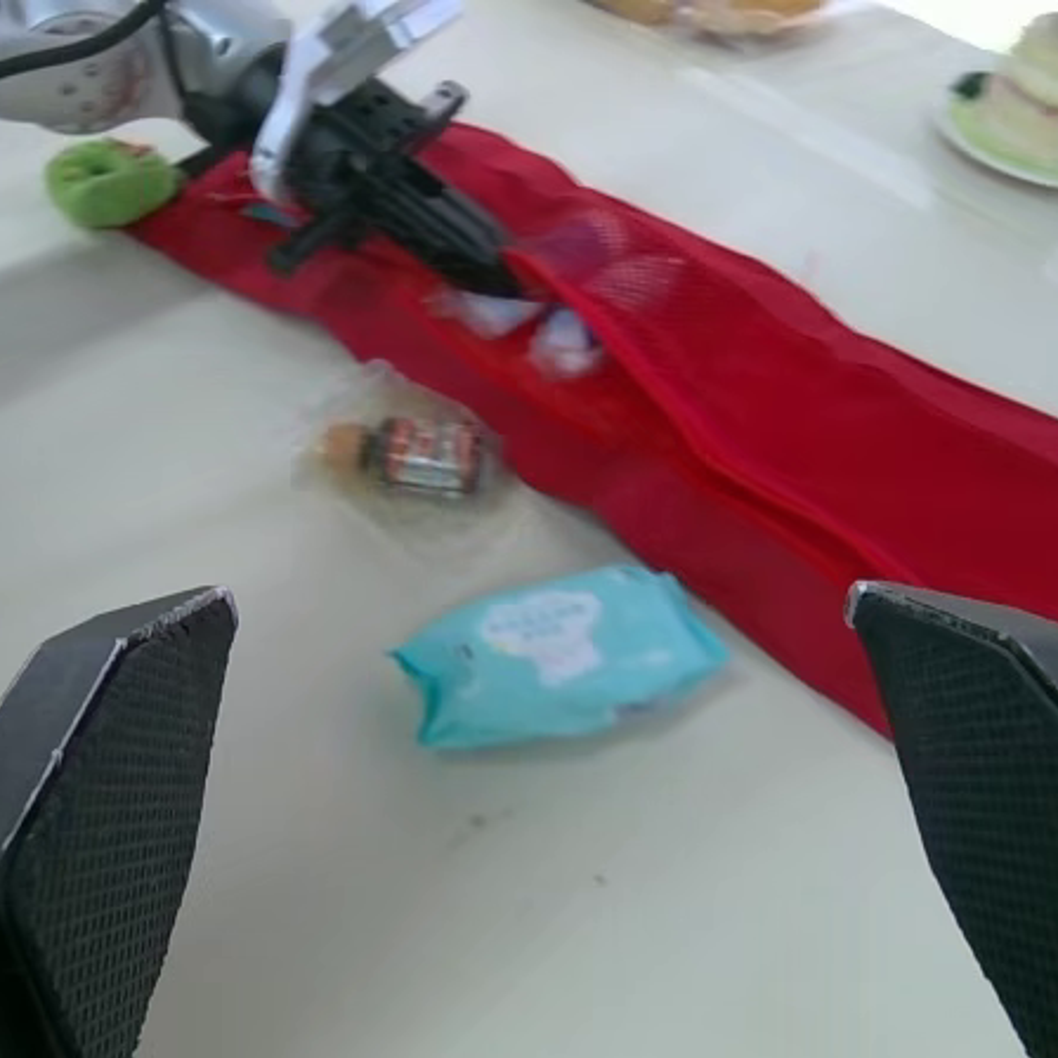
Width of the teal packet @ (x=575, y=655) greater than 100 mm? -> No
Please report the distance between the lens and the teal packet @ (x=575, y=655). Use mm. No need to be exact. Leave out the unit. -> 287
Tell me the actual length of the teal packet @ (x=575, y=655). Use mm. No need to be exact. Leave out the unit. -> 95
